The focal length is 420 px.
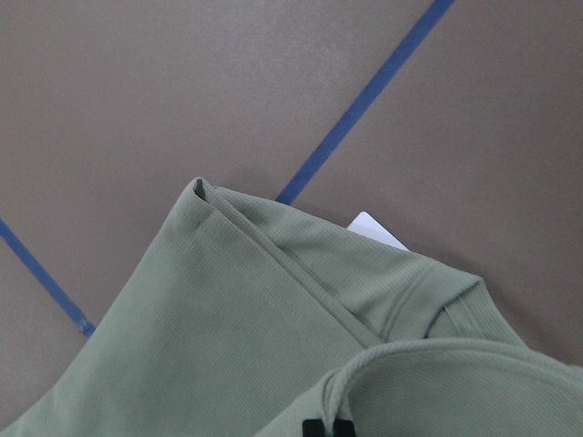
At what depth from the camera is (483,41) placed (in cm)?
24.5

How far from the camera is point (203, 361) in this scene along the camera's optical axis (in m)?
0.27

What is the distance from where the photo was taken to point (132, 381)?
287mm

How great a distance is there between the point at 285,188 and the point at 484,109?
12.4 cm

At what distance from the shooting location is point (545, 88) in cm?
23.3

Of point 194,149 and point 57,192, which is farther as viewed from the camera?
point 57,192

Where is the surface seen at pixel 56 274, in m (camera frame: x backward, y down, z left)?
(-0.315, 0.043, 0.177)

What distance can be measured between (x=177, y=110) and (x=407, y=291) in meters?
0.20

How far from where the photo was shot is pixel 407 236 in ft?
0.80

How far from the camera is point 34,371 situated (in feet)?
1.02

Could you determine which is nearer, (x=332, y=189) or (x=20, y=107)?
(x=332, y=189)

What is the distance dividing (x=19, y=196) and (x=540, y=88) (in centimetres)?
37.2

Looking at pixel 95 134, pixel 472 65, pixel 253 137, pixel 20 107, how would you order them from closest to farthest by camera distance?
pixel 472 65 → pixel 253 137 → pixel 95 134 → pixel 20 107

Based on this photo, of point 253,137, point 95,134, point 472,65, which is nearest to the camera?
point 472,65

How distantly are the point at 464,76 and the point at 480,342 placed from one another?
14.9cm

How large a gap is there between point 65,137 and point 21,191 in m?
0.06

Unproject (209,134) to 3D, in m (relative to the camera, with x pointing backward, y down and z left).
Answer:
(-0.287, -0.056, 0.057)

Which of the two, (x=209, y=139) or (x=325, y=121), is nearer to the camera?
(x=325, y=121)

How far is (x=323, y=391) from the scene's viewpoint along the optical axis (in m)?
0.17

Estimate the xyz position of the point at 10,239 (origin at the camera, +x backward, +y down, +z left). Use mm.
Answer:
(-331, 18, 223)

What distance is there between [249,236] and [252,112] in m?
0.08

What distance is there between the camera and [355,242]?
9.81 inches

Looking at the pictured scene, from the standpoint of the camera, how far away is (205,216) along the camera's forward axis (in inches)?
10.84
